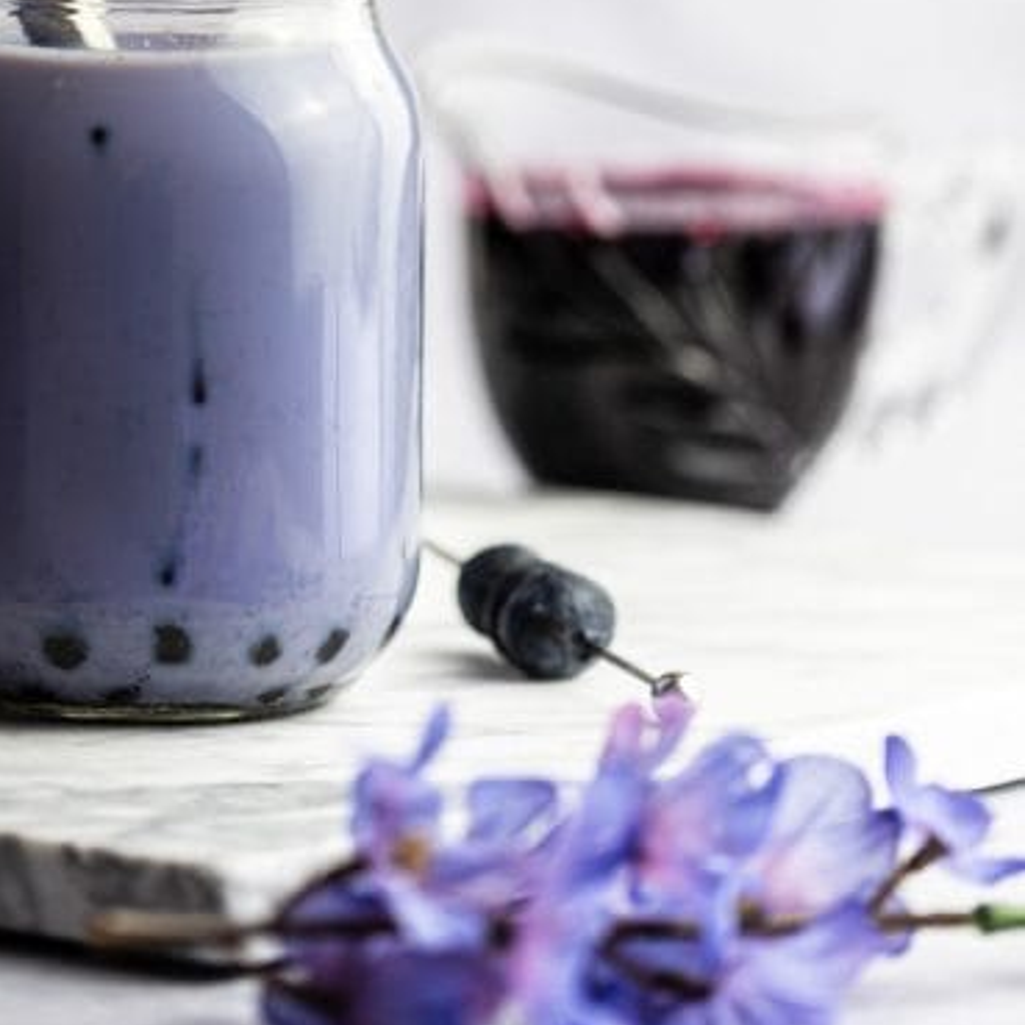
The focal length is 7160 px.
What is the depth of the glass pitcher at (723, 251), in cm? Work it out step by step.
Edges: (461, 277), (1024, 277)
Actual span ≈ 9.6 cm
Span in the image = 1024 − 461 = 563 px
Depth = focal length × actual span ÷ span in the image = 7160 × 9.6 ÷ 563 = 122.1 cm
